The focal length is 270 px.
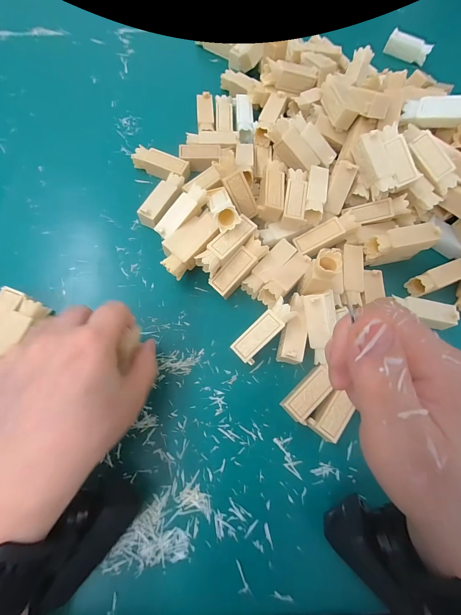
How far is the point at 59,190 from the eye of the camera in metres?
0.300

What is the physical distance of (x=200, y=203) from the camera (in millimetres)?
267

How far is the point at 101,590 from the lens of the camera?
0.610 feet

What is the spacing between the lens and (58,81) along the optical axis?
350 millimetres

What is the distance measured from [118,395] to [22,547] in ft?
0.252

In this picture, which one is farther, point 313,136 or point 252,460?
point 313,136

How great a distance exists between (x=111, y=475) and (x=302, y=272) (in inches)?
9.09

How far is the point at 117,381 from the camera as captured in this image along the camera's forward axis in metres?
0.171

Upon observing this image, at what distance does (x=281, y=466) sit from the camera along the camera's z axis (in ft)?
0.727

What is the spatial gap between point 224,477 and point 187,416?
55 millimetres

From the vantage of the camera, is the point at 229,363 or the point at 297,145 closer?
the point at 229,363

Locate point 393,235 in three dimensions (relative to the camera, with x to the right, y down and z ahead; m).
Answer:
(0.151, -0.066, 0.252)

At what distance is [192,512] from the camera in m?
0.207

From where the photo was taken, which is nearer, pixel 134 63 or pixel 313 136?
pixel 313 136

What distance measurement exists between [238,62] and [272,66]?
0.091 m

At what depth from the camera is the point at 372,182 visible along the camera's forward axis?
0.264 meters

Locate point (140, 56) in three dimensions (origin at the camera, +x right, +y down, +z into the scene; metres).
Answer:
(-0.125, -0.349, 0.380)

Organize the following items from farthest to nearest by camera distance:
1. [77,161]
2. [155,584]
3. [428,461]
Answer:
[77,161]
[155,584]
[428,461]

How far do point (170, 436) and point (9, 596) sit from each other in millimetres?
115

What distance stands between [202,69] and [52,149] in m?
0.234

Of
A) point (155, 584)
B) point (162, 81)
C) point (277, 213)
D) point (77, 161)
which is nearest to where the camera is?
point (155, 584)

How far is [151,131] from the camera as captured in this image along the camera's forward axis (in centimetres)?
33.5

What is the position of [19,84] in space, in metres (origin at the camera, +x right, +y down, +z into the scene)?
(-0.269, -0.283, 0.347)
